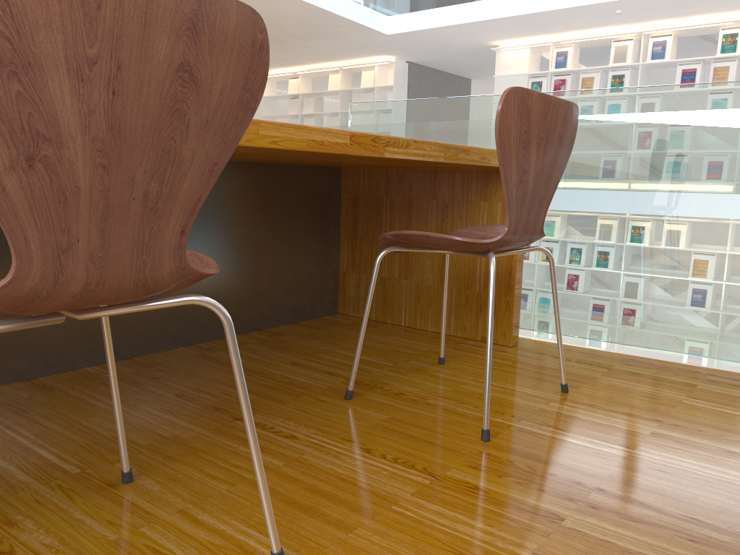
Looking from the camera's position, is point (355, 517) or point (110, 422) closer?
point (355, 517)

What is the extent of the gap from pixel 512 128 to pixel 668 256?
889 mm

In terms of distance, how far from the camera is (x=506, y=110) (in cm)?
121

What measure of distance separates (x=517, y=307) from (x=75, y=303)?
1.58m

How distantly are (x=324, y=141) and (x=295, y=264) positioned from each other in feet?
3.41

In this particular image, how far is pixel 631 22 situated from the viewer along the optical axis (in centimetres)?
708

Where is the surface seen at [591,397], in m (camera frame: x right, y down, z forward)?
(0.54, 0.29, 1.56)

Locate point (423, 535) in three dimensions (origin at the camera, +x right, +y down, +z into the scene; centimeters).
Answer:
(8, 37, 92)

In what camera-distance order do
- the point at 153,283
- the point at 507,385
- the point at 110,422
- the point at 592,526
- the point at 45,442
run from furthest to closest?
the point at 507,385 → the point at 110,422 → the point at 45,442 → the point at 592,526 → the point at 153,283

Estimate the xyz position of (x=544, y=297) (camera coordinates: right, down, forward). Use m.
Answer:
(0.57, 0.06, 2.08)

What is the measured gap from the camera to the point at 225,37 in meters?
0.68

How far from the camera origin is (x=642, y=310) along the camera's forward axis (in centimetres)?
192

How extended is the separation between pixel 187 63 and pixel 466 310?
5.19ft

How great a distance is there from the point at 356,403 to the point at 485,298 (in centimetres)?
75

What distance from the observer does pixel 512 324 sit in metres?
2.01

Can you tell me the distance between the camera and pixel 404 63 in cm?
958

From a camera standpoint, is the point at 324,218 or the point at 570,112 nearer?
the point at 570,112

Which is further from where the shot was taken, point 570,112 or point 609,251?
point 609,251

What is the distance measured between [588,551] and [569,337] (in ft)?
21.1

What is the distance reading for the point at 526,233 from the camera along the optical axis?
1.40 meters

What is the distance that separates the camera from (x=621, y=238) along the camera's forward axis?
1930mm

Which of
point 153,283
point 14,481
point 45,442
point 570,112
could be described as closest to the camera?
point 153,283

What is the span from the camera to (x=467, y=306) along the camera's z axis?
2109mm
